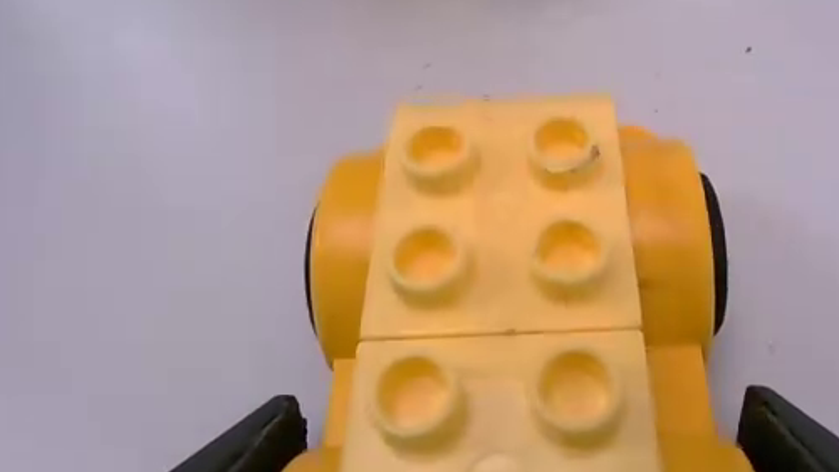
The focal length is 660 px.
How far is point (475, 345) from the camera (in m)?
0.073
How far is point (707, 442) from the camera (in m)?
0.079
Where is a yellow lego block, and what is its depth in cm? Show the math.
Location: (500, 464)
Edge pixels: (344, 456), (658, 456)
Apparent span = 658 - 344 = 314 px
Actual span: about 3.2 cm
Distance from the camera = focal length * actual span / apparent span = 660 * 3.2 / 314 = 6.7 cm
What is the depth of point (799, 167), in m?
0.132
